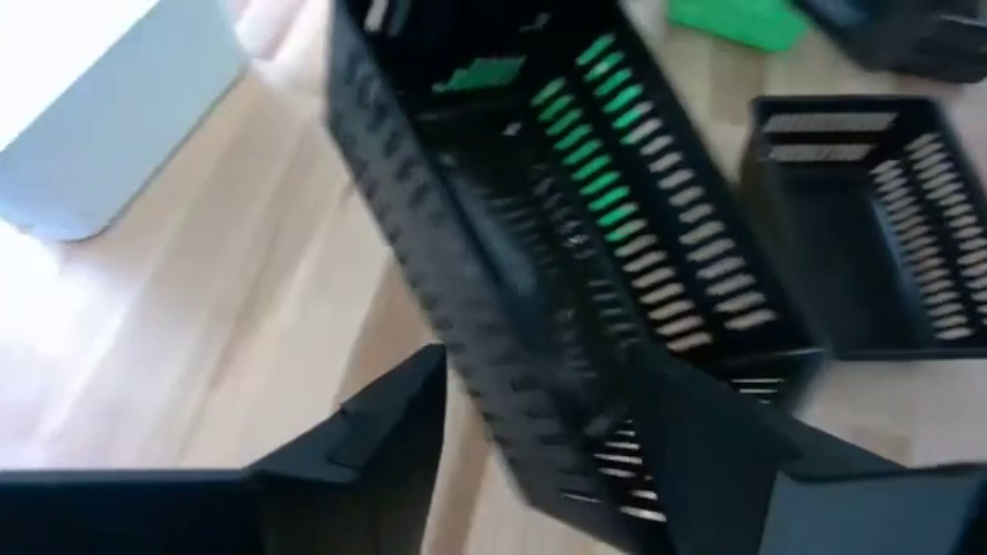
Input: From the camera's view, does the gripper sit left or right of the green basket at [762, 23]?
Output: left
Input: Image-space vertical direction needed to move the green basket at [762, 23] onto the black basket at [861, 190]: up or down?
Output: down
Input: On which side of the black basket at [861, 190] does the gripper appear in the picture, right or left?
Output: left
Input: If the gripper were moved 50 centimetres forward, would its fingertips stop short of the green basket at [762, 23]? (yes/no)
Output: no
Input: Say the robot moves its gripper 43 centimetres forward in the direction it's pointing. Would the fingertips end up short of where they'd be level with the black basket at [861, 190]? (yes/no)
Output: no
